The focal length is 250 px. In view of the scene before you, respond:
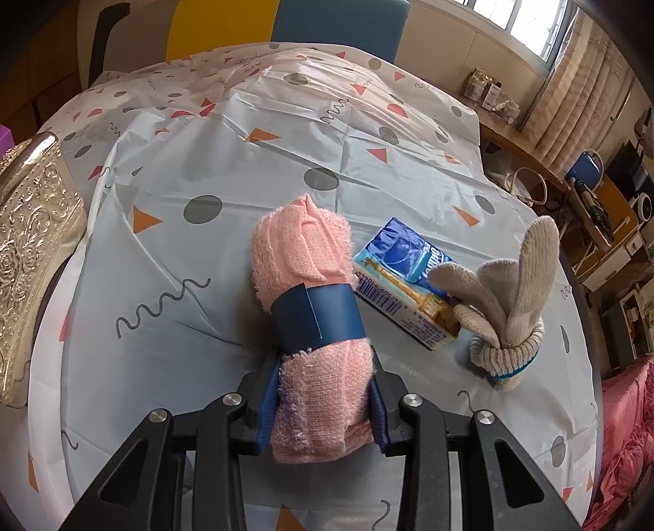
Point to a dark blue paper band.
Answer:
(317, 317)

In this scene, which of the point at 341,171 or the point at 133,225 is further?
the point at 341,171

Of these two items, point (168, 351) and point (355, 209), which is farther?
point (355, 209)

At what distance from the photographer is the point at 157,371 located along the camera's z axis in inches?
4.26

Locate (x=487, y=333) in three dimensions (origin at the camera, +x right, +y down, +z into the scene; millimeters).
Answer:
(88, 25, 110)

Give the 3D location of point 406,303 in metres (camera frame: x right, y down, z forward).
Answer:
(0.046, 0.010, 0.131)

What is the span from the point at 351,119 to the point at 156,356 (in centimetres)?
30.3

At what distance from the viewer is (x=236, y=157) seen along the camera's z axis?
19.9cm

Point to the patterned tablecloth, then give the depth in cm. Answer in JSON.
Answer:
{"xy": [245, 196], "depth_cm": 18.1}

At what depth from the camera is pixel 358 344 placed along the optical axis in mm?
98

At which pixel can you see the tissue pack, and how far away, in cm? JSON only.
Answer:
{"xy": [405, 282], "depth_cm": 13.3}

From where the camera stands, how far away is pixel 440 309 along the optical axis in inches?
5.04

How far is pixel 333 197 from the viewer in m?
0.197

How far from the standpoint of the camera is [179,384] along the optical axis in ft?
0.354

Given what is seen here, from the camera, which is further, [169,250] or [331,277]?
[169,250]

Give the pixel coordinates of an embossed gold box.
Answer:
[33, 253]

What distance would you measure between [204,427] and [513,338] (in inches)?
5.96

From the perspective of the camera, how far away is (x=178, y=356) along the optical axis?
115mm

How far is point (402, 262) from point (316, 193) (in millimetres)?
98

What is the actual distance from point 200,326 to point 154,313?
0.032m

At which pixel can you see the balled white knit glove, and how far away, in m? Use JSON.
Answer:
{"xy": [507, 302], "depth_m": 0.100}

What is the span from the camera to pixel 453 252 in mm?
191
